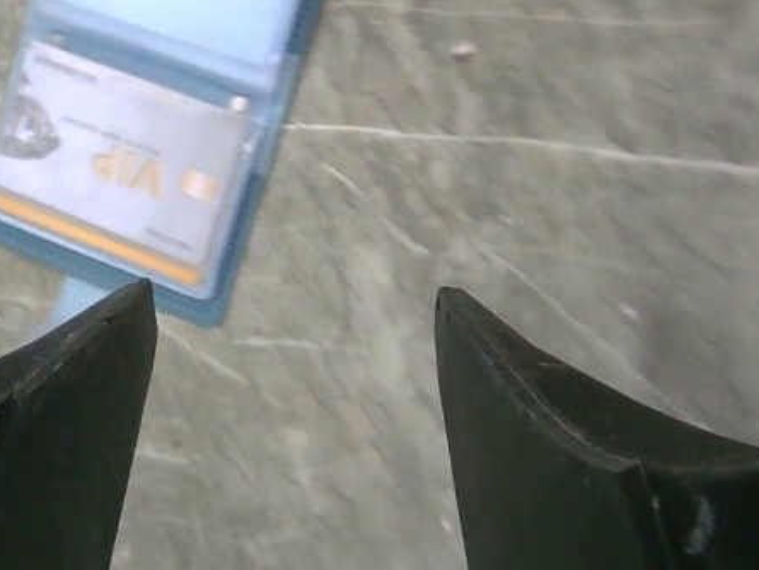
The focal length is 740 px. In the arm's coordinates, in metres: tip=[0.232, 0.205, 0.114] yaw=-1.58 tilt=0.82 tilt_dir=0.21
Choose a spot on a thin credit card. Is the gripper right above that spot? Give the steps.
Thin credit card: pixel (116, 164)
Going straight down, the gripper lands at: (374, 243)
Offset right in the picture ≈ -0.090 m
Offset up in the picture ≈ 0.026 m
Picture right, in the arm's axes = (cos(yaw), sin(yaw)) = (cos(-1.58), sin(-1.58)) = (-0.009, -1.000)
Picture up, in the arm's axes = (-sin(yaw), cos(yaw)) = (1.000, -0.009)
Move = offset right × picture right + offset up × picture up = -0.090 × (-0.009, -1.000) + 0.026 × (1.000, -0.009) = (0.027, 0.090) m
Target = tip + move = (0.232, 0.205) + (0.027, 0.090) = (0.259, 0.295) m
Distance to move = √(0.027² + 0.090²) = 0.094 m
Lined up (within 0.02 m)? 0.094 ≥ 0.02, so no
